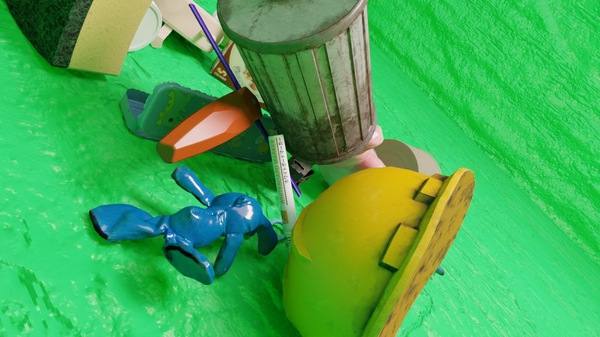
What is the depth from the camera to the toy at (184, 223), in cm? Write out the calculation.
Opposite edges: (90, 210), (276, 243)
Real span across the view ≈ 16.5 cm
Span in the image = √((276 − 90)² + (243 − 210)²) = 189 px
Focal length ≈ 430 px
Distance = focal length × real span / span in the image = 430 × 16.5 / 189 = 37.5 cm
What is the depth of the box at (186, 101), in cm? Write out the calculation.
Opposite edges: (120, 100), (276, 134)
Real span across the view ≈ 19.1 cm
Span in the image = √((276 − 120)² + (134 − 100)²) = 160 px
Distance = focal length × real span / span in the image = 430 × 19.1 / 160 = 51.3 cm
